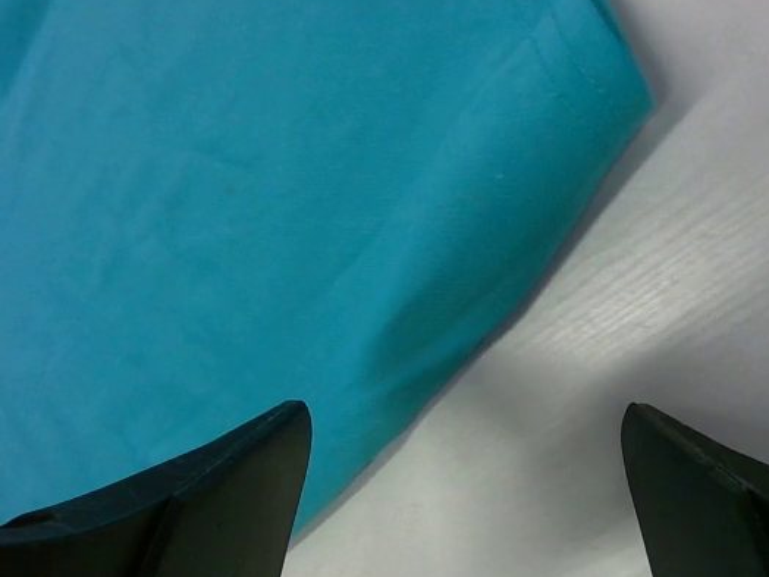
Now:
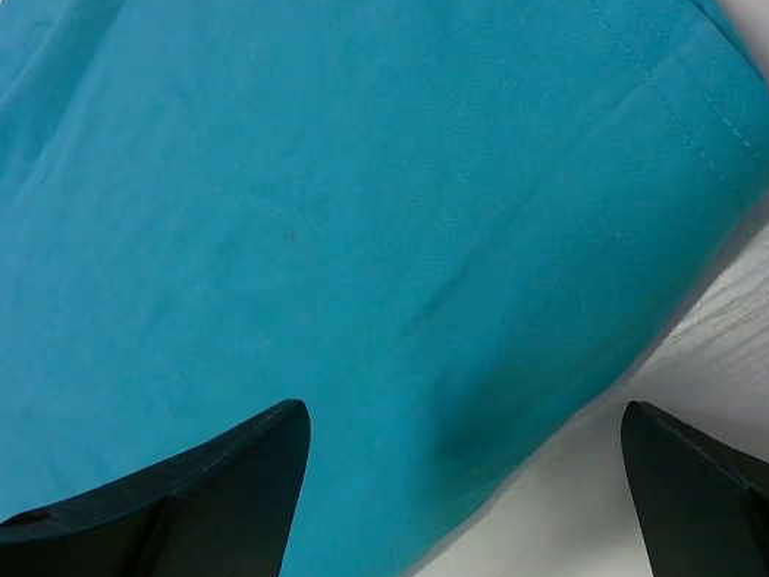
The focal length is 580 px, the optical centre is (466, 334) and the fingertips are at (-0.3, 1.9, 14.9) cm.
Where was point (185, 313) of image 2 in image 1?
[135, 268]
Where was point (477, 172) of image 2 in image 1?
[393, 125]
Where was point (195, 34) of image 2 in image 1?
out of view
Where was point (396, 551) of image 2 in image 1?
[334, 479]
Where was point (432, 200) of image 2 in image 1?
[354, 153]
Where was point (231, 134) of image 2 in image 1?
[173, 94]
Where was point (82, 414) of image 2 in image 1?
[40, 372]
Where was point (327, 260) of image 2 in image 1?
[263, 213]
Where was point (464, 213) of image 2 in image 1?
[381, 165]
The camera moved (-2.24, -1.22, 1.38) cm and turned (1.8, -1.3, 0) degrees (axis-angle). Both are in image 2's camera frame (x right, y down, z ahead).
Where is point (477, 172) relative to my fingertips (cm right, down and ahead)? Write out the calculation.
Match in image 1: (393, 125)
Lens distortion: small
With the camera's turn undone = (393, 125) rotated by (-1.8, 1.3, 0) degrees = (407, 146)
Parallax in x = 407 - 477 = -70 px
Pixels from centre = 407 - 466 = -59 px
Depth = (focal length * move right - pixels from centre * move ahead) / parallax = (580 * (-2.24) - (-59) * 1.38) / (-70) = (-1299.2 - (-81.42)) / (-70) = -1217.78 / (-70) = 17.4 cm
Right of the camera = (x - centre x) * depth / focal length = (477 - 466) * 17.4 / 580 = 0.3 cm
Down from the camera = (y - centre y) * depth / focal length = (172 - 334) * 17.4 / 580 = -4.9 cm
Offset = (right, down, depth) - fingertips = (0.3, -4.9, 17.4) - (-0.3, 1.9, 14.9) = (0.6, -6.8, 2.5) cm
Would closing now pinch that exact spot? no
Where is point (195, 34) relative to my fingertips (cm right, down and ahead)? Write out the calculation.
Match in image 1: out of view, so can't triangulate
Estimated depth: about 24.7 cm
Right of the camera: about -11.7 cm
Down from the camera: about -13.0 cm
Offset = (right, down, depth) - fingertips = (-11.7, -13.0, 24.7) - (-0.3, 1.9, 14.9) = (-11.4, -14.9, 9.8) cm
Would closing now pinch that exact spot? no
